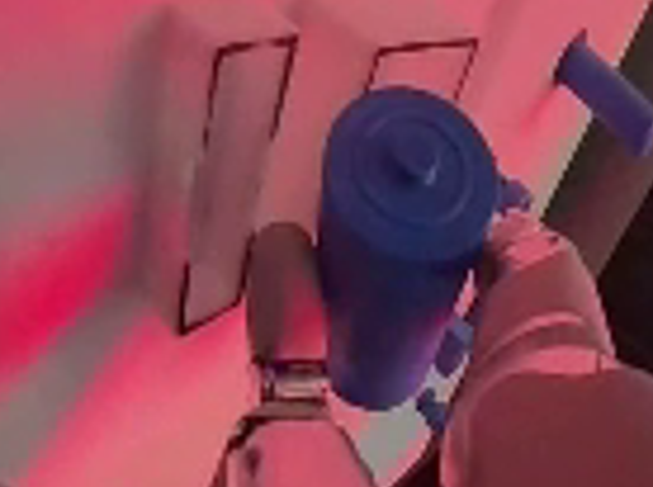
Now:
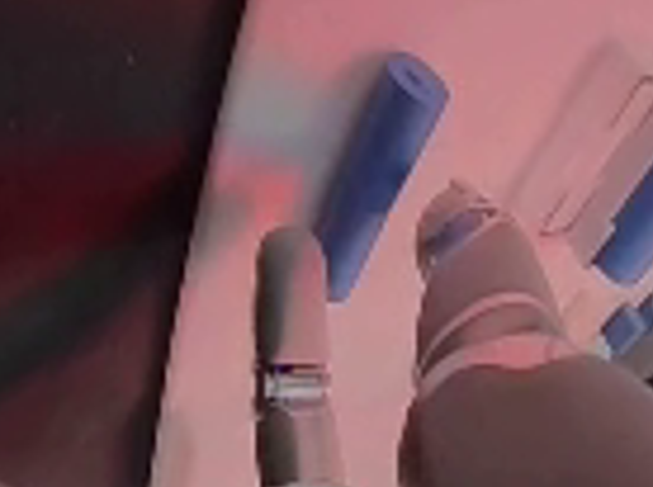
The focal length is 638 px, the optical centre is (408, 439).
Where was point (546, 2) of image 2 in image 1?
out of view
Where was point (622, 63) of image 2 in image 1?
[203, 53]
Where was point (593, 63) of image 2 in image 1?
[164, 72]
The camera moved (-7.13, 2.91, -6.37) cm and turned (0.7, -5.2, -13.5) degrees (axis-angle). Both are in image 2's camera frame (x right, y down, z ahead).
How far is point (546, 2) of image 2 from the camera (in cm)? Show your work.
Match in image 1: out of view, so can't triangulate
Estimated depth ~ 13.3 cm
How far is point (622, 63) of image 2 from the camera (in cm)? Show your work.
Match in image 1: (203, 53)
Lens distortion: too large to triangulate
Estimated depth ~ 16.0 cm
